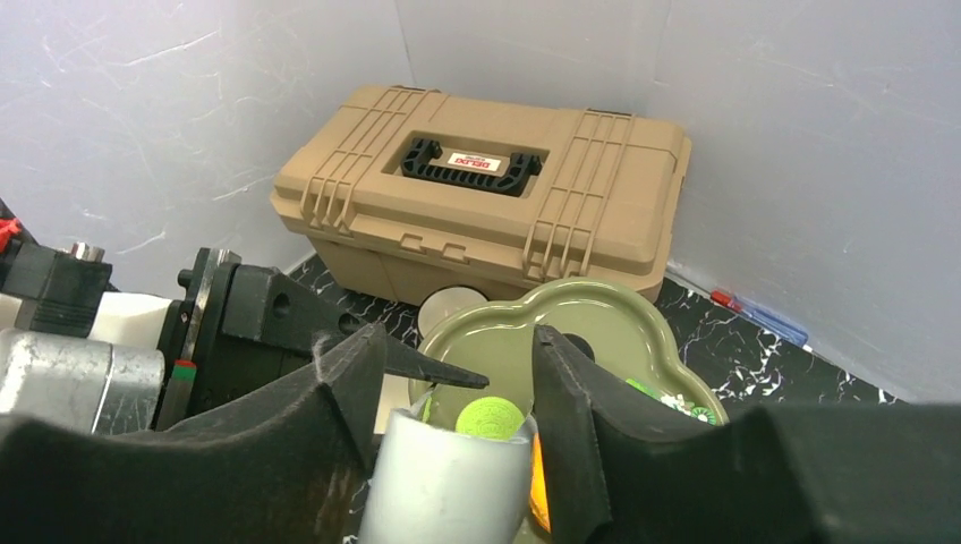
What's the left-right separation from the fingertips to the black handle, in centimetres? A rough figure will do. Answer: Left 5 centimetres.
Camera-to-black handle range, in centimetres? A rough figure will do. Answer: 55 centimetres.
